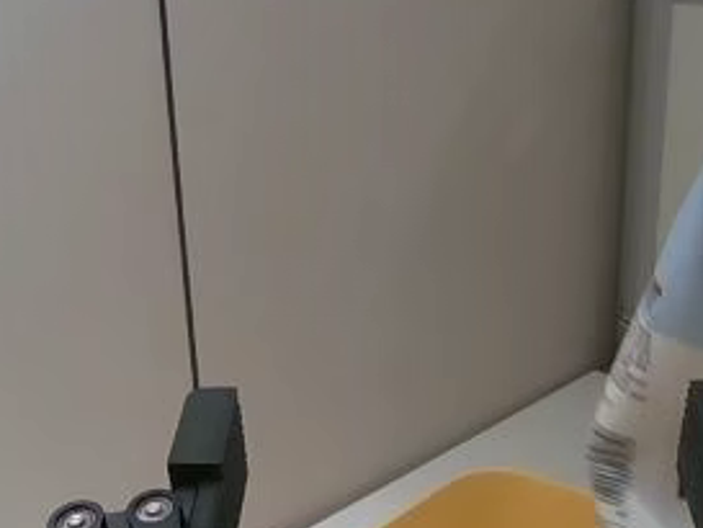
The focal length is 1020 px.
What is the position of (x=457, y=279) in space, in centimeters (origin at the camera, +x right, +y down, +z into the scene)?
(8.6, 1.3, 81.4)

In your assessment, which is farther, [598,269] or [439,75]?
[598,269]

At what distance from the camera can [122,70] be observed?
1.769 ft

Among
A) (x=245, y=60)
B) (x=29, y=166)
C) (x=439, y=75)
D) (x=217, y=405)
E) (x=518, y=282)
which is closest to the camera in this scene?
(x=217, y=405)

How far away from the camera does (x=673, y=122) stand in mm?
883

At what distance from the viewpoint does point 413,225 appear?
2.484 feet

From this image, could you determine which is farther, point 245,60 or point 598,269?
point 598,269

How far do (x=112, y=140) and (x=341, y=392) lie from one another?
0.285m

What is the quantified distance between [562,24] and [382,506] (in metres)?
0.404

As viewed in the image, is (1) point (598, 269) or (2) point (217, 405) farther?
(1) point (598, 269)

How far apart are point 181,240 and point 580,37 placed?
399 mm

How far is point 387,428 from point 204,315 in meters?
0.225

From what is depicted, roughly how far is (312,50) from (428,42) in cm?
10.5

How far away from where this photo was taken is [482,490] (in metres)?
0.524

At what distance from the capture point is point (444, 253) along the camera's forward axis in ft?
2.595

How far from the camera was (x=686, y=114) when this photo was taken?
870 mm

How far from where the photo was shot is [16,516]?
1.865 feet

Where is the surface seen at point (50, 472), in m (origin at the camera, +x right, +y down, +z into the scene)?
(-0.168, 0.118, 0.580)

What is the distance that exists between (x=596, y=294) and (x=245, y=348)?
42.9 centimetres

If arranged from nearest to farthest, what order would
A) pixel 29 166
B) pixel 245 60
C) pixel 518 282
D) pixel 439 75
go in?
pixel 29 166 < pixel 245 60 < pixel 439 75 < pixel 518 282

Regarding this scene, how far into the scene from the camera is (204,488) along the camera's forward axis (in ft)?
0.556

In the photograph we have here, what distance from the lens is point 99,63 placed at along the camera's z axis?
528 mm

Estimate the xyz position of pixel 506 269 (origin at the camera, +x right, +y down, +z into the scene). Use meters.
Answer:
(0.132, 0.005, 0.855)
